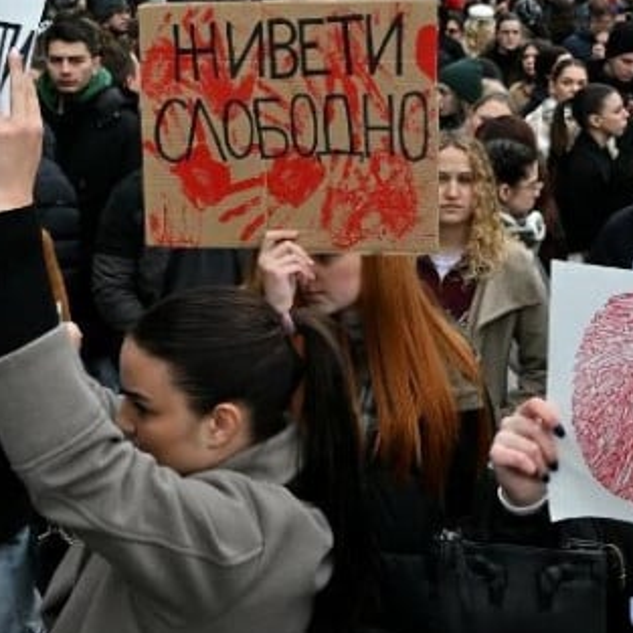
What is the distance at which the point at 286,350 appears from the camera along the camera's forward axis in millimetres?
2197

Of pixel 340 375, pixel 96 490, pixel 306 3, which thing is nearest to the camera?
pixel 96 490

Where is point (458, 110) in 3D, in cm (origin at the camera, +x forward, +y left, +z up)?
(627, -68, 99)

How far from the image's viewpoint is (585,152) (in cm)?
580

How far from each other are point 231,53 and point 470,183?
1275mm

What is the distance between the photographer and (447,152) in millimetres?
3916

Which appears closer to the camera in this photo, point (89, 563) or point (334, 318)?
point (89, 563)

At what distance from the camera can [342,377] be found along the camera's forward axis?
2.28 metres

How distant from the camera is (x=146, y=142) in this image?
2.90 meters

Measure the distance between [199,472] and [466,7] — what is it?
1433cm

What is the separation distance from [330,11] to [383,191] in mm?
403

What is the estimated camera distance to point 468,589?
2196mm

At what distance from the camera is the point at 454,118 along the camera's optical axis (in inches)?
239

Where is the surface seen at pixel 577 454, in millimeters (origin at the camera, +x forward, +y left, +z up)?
(2103, -414, -217)

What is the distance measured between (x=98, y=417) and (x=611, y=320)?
793 millimetres

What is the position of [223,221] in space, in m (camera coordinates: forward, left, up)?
(2.83, 0.20, 0.20)

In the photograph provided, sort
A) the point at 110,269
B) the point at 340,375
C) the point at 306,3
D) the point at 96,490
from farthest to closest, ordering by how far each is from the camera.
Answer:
the point at 110,269, the point at 306,3, the point at 340,375, the point at 96,490

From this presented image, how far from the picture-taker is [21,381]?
76.2 inches

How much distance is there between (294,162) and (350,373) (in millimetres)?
527

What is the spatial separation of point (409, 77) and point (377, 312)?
50 cm

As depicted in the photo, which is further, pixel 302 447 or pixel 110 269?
pixel 110 269

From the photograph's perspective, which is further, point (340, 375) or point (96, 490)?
point (340, 375)

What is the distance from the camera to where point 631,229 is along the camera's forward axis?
13.6ft
